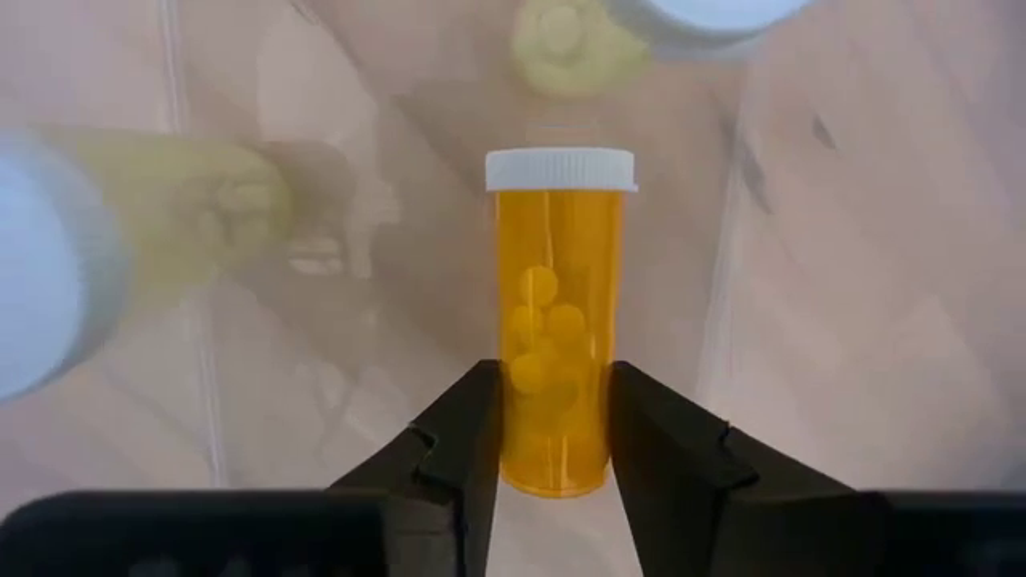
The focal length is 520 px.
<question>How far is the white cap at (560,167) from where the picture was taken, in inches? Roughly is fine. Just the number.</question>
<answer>3</answer>
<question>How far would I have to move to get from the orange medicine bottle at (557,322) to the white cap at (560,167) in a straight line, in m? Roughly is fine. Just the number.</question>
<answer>0.03</answer>
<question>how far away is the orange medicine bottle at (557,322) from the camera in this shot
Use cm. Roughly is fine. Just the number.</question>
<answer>9</answer>
